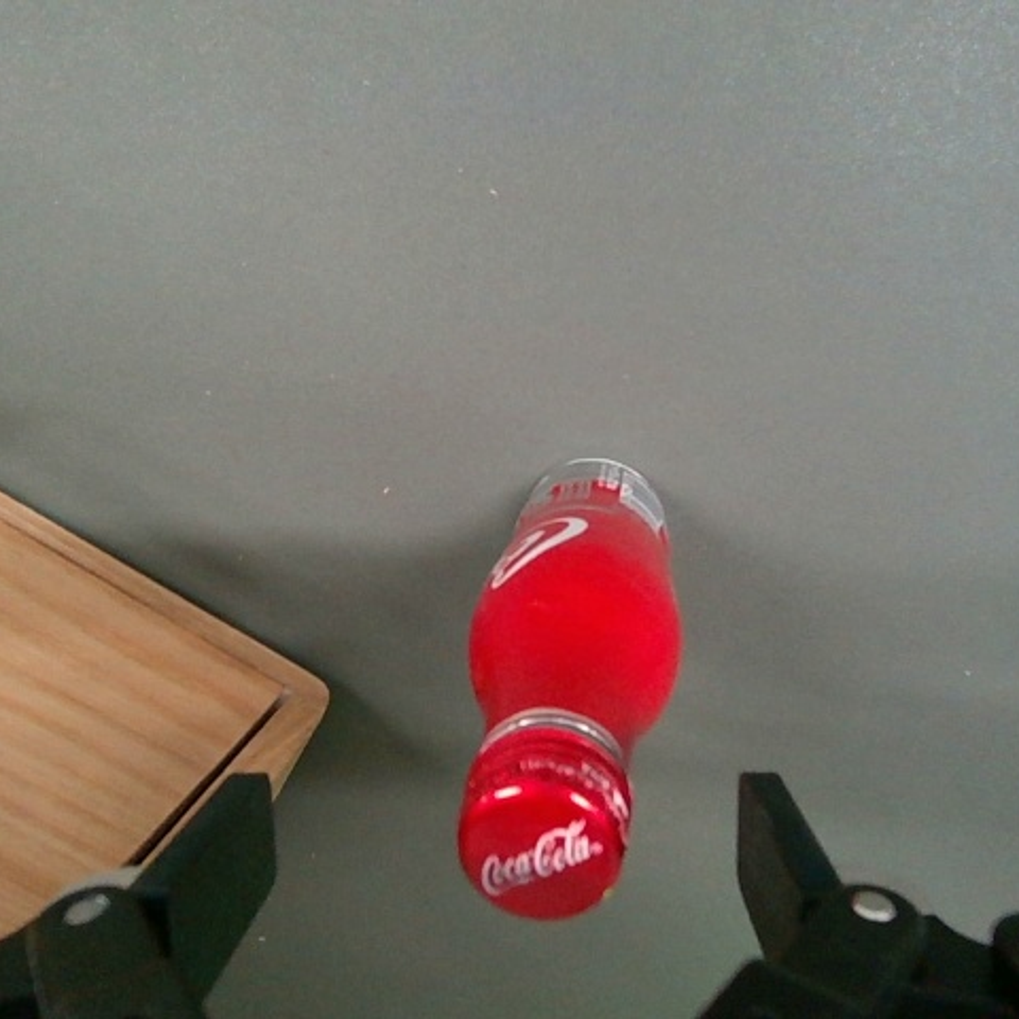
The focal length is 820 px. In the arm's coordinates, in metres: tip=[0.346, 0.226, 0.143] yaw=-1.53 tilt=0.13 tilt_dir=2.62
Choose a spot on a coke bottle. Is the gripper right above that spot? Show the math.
Coke bottle: pixel (576, 614)
Spot straight below the gripper: (495, 791)
Offset right in the picture: about 0.014 m
Offset up in the picture: about 0.023 m
Picture right, in the arm's axes = (cos(yaw), sin(yaw)) = (cos(-1.53), sin(-1.53)) = (0.041, -0.999)
Picture up, in the arm's axes = (-sin(yaw), cos(yaw)) = (0.999, 0.041)
Move = offset right * picture right + offset up * picture up = 0.014 * (0.041, -0.999) + 0.023 * (0.999, 0.041) = (0.024, -0.013) m
New position = tip + move = (0.346, 0.226) + (0.024, -0.013) = (0.370, 0.213) m
Distance to move = sqrt(0.024^2 + (-0.013)^2) = 0.027 m
Lined up (within 0.02 m)? 0.027 >= 0.02, so no
